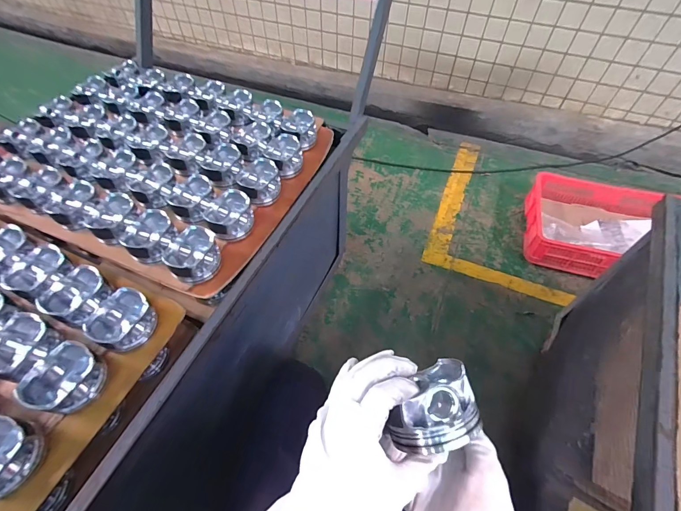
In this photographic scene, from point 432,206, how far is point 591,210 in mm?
687

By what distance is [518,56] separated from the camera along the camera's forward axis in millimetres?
1686

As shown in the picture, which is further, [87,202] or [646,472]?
[87,202]

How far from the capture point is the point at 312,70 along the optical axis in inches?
82.97

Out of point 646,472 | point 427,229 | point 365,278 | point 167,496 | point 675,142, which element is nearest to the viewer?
point 646,472

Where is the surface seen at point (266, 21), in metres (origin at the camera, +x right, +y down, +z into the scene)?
(-0.457, -1.436, 2.026)

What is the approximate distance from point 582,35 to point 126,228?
6.591ft

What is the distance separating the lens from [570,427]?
26.16 inches

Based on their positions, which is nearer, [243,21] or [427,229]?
[427,229]

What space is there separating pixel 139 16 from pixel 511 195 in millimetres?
1597

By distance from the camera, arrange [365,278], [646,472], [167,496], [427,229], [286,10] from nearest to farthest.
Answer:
[646,472]
[167,496]
[365,278]
[427,229]
[286,10]

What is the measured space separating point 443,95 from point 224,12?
1460 millimetres

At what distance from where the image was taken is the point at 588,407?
65.9cm

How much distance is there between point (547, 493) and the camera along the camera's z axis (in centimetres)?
60.6

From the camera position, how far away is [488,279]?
1339mm

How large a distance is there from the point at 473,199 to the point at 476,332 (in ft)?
2.190

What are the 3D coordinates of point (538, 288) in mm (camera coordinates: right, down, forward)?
(786, 132, 1316)

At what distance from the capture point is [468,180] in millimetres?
1642

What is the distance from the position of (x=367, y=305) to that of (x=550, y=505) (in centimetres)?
77.8

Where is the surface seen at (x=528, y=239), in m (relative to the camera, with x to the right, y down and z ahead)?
(0.771, -0.063, 1.359)

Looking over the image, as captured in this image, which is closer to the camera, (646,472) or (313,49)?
(646,472)

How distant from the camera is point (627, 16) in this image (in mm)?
1409

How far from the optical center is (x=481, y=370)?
1.158 metres
